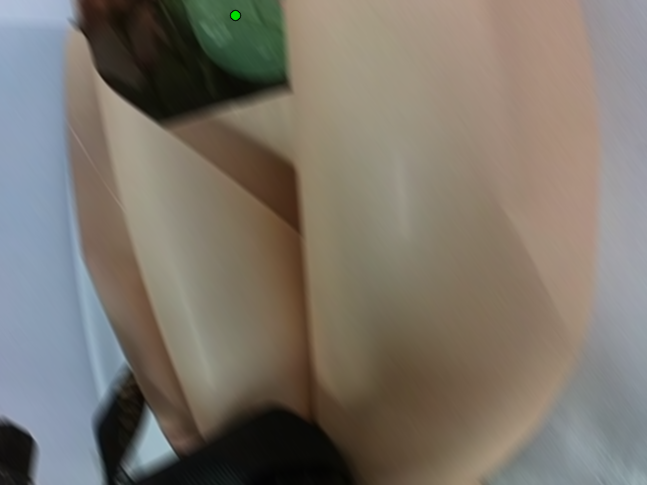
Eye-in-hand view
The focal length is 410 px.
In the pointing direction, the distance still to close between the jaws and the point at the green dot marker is 6.0 cm.
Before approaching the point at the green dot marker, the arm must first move 1.8 cm left and 9.7 cm up.
